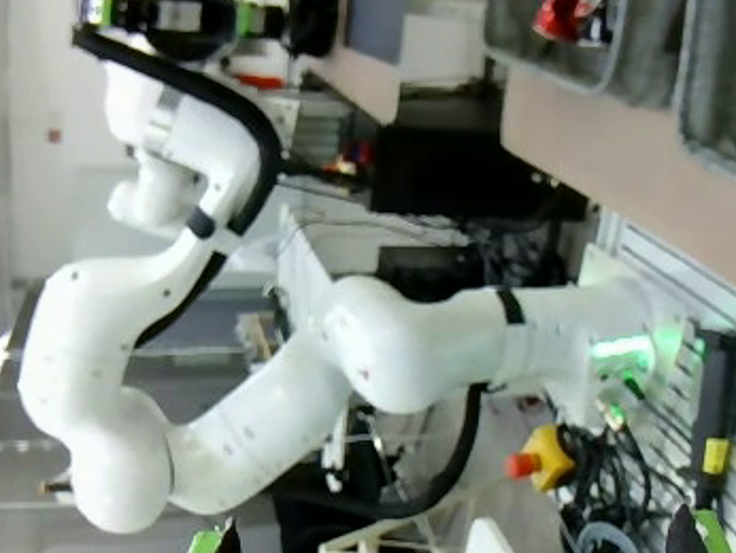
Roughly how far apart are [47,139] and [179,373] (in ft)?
6.967

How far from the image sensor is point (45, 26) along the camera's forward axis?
5.430 meters

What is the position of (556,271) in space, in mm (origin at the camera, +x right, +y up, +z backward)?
(636, 22, -2607)

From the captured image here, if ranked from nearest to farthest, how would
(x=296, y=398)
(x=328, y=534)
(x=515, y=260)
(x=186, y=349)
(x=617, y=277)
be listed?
1. (x=296, y=398)
2. (x=617, y=277)
3. (x=515, y=260)
4. (x=328, y=534)
5. (x=186, y=349)

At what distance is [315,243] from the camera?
296.7cm

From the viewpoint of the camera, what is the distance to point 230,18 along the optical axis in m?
0.603

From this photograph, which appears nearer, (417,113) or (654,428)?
(654,428)

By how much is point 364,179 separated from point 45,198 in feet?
14.850

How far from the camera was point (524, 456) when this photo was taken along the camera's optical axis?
3.609ft

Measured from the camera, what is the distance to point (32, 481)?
3914 millimetres

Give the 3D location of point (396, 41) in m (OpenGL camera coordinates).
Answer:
(0.068, 0.578, -1.870)

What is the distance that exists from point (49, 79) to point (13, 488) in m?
3.184

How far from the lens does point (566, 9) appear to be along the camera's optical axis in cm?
78.5

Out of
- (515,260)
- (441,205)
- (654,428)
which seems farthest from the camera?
(515,260)

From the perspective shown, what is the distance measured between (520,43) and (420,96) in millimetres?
1593

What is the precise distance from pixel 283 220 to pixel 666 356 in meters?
2.025

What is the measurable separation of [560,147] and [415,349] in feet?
0.965

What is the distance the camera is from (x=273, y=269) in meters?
2.811

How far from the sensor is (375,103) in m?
2.029

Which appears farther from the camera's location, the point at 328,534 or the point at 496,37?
the point at 328,534

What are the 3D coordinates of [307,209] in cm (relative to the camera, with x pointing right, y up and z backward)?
(-22.8, 25.4, -294.9)

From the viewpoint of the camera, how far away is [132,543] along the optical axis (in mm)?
3582
